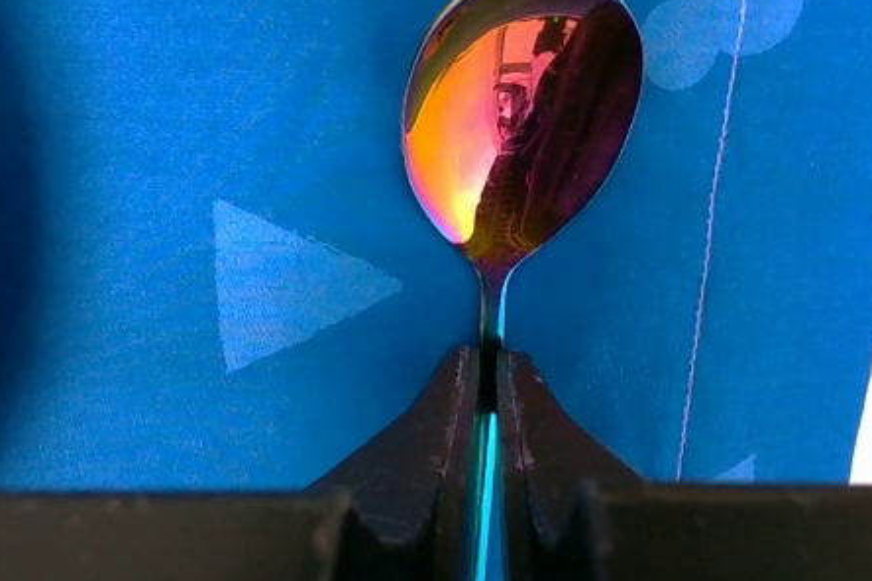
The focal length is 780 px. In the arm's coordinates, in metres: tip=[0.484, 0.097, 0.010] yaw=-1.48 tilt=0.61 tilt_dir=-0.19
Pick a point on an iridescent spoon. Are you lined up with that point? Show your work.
Iridescent spoon: pixel (525, 122)
Where the gripper would land if it went straight down: (485, 361)
Error right in the picture ≈ 0.004 m
Error up in the picture ≈ 0.047 m
Picture right, in the arm's axes = (cos(yaw), sin(yaw)) = (cos(-1.48), sin(-1.48)) = (0.091, -0.996)
Picture up, in the arm's axes = (-sin(yaw), cos(yaw)) = (0.996, 0.091)
Move = error right · picture right + error up · picture up = 0.004 · (0.091, -0.996) + 0.047 · (0.996, 0.091) = (0.047, 0.000) m
Goal = tip + move = (0.484, 0.097) + (0.047, 0.000) = (0.531, 0.097) m
Length of the move = √(0.047² + 0.000²) = 0.047 m
Lined up (within 0.02 m)? 0.047 ≥ 0.02, so no
